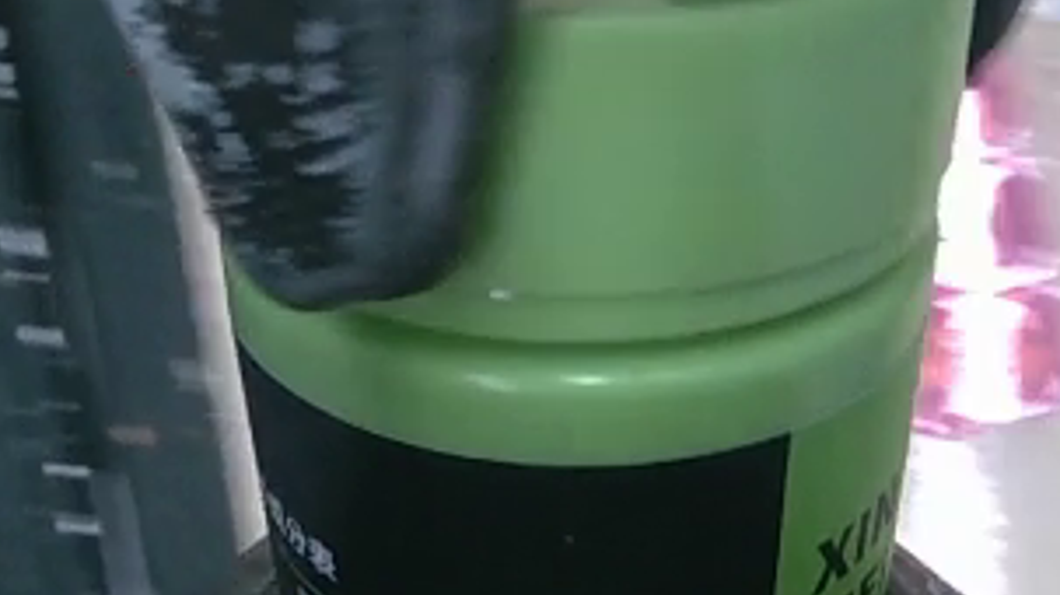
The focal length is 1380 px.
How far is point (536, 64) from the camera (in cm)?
6.7
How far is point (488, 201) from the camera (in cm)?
7.2
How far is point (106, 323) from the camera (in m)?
0.34
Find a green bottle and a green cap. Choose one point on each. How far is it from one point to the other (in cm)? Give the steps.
Green bottle: at (585, 481), depth ≈ 8.2 cm
Green cap: at (739, 43), depth ≈ 6.8 cm
Difference in the image plane ≈ 2.4 cm
Depth difference = 8.2 − 6.8 = 1.4 cm
Straight-line distance = √(difference in the image plane² + depth difference²) = √(2.4² + 1.4²) = 2.8 cm
